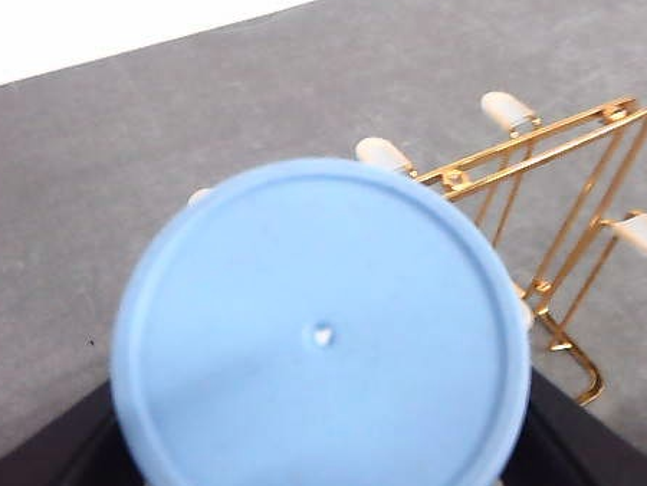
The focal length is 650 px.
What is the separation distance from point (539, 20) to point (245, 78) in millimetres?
325

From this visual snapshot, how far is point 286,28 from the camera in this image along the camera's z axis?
64.9cm

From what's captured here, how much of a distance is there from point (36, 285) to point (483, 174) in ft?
1.106

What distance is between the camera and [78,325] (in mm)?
409

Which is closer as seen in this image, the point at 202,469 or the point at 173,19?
the point at 202,469

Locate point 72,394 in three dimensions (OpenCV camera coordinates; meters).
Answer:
(-0.144, 0.087, 0.379)

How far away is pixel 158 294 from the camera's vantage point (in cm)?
9.2

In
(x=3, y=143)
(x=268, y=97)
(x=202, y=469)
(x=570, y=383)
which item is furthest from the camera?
(x=268, y=97)

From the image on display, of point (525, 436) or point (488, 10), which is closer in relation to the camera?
point (525, 436)

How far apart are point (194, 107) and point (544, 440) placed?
0.508 meters

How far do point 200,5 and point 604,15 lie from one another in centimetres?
42.7

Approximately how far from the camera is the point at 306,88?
23.00 inches

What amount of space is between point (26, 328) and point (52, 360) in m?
0.031

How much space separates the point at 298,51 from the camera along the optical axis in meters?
0.622

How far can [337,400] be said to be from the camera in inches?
3.39

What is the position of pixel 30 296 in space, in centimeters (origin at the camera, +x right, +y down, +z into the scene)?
(-18.7, 3.4, 42.1)

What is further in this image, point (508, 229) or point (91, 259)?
point (508, 229)

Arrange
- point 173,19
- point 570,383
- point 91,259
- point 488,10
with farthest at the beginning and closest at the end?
point 488,10
point 173,19
point 91,259
point 570,383

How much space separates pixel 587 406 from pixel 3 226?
1.308ft

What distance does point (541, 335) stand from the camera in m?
0.420

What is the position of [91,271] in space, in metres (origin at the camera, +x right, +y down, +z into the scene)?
(-0.155, 0.019, 0.437)

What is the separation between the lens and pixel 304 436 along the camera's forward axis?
0.274 ft

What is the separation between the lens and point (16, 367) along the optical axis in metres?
0.388
